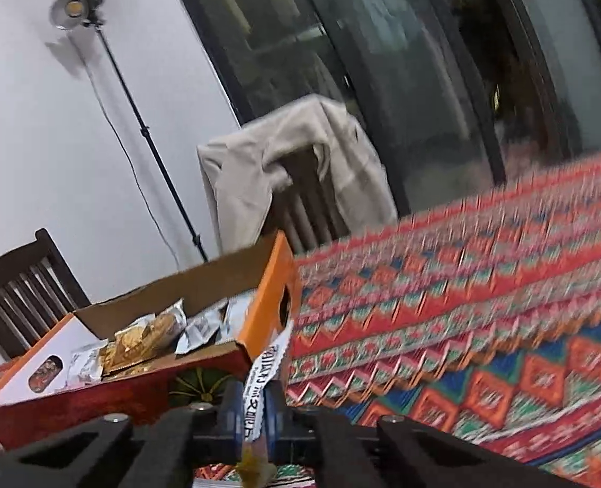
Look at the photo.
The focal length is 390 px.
The estimated depth of the spot at x=221, y=454 from the camera is 0.09 m.
Along the camera's viewing axis, the spot at x=586, y=305 is 0.23 m out.
Out of the spot at x=255, y=36 and the spot at x=477, y=455, the one further from the camera is the spot at x=255, y=36.
The spot at x=385, y=18 lies at roughly 1.85 m from the camera.
As for the spot at x=90, y=263 and the spot at x=232, y=69, the farther away is the spot at x=232, y=69.
The direct distance between the spot at x=385, y=18 and the spot at x=477, y=455 works out to 2.24 m.
